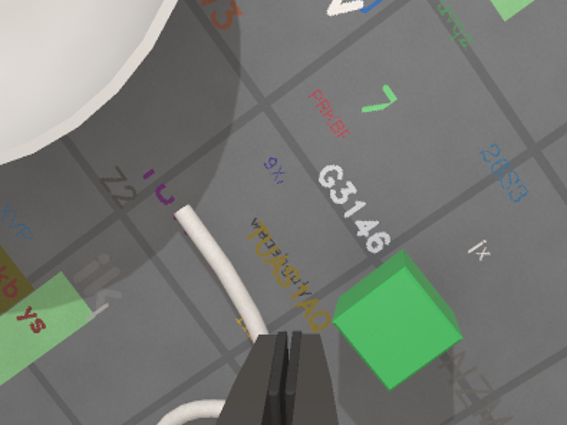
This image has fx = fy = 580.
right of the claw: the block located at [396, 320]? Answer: yep
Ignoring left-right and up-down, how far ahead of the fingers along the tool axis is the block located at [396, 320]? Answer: 3.3 centimetres
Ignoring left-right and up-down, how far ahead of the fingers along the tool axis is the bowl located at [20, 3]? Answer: 8.3 centimetres
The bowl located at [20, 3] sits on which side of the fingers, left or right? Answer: left
